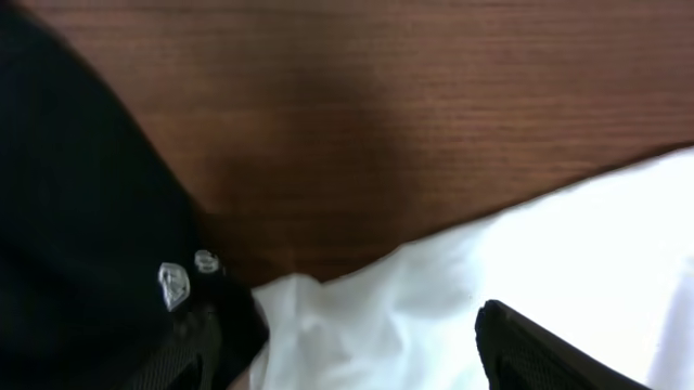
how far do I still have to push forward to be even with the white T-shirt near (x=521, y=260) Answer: 6.8 cm
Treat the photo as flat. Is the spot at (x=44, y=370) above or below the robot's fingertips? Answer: Below
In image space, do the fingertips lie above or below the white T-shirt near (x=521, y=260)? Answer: Below
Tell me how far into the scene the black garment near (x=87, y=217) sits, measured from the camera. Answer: 14.7 cm
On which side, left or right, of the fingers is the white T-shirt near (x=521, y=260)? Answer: Right
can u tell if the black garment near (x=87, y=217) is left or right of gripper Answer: Left
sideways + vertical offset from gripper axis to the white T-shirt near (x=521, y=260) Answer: Right 8.4 cm / down 3.1 cm
